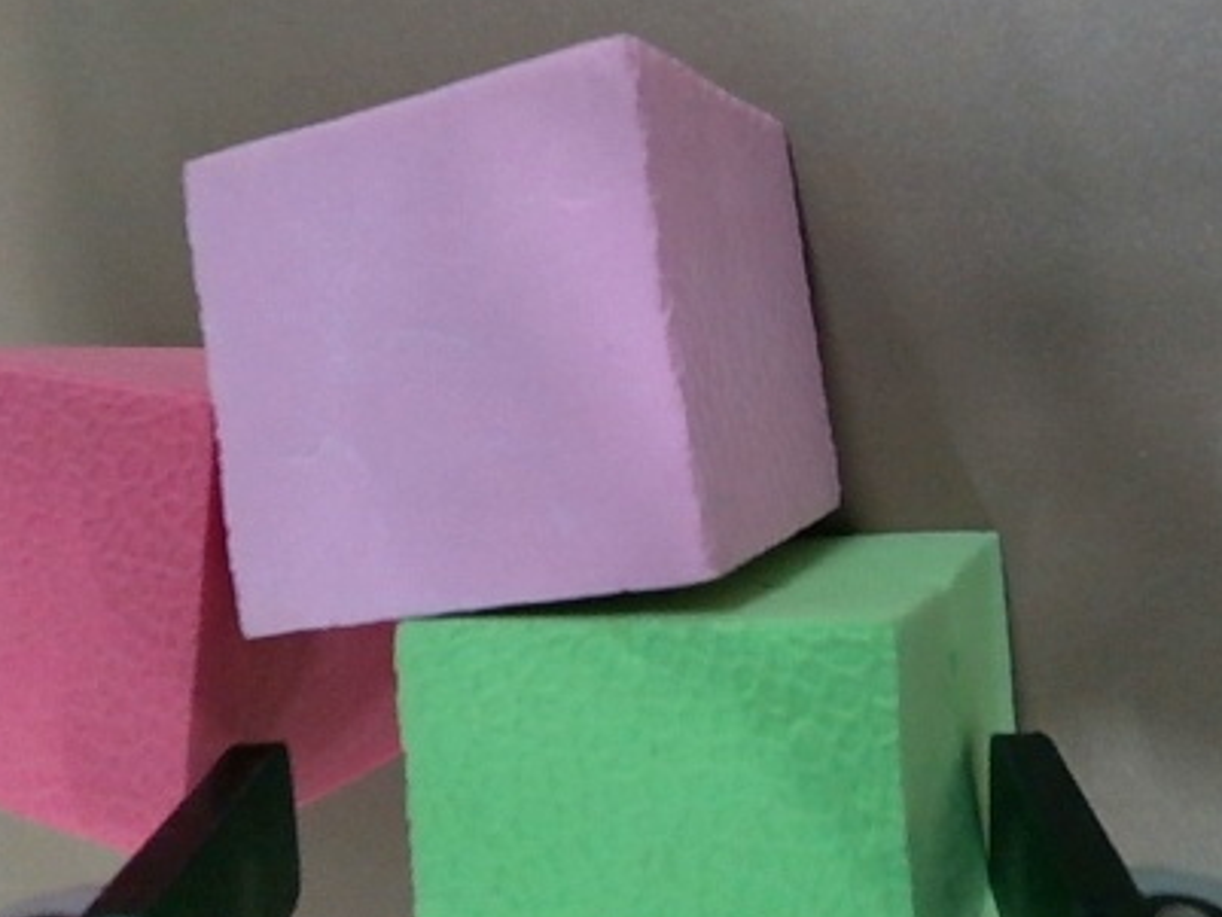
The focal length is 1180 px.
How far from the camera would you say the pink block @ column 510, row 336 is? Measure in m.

About 0.12 metres.

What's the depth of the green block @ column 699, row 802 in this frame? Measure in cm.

About 12 centimetres.

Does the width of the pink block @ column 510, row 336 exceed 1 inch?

Yep.

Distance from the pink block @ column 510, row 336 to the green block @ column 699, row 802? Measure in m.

About 0.05 metres.

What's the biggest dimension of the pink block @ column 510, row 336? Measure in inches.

About 3 inches.

